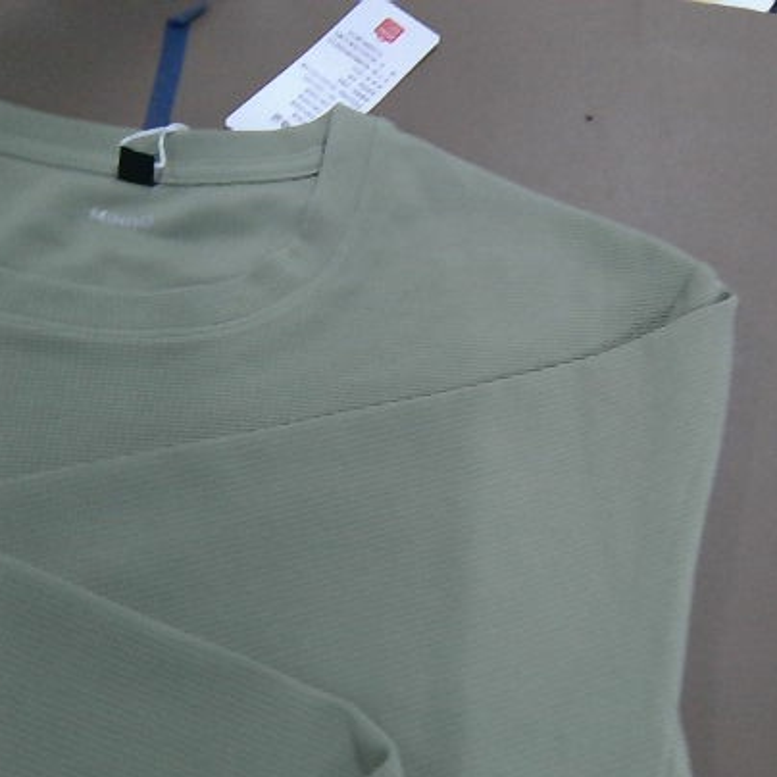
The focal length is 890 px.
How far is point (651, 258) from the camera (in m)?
0.379
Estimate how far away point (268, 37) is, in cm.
39.5
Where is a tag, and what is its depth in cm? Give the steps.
Position in the image: (370, 49)
Edges: (308, 52), (358, 110)
Apparent size = sqrt((358 - 308)^2 + (110 - 52)^2) = 77 px
Actual size: about 3.6 cm
Distance from the camera = focal length * actual size / apparent size = 890 * 3.6 / 77 = 41.6 cm
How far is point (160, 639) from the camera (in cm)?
30.2
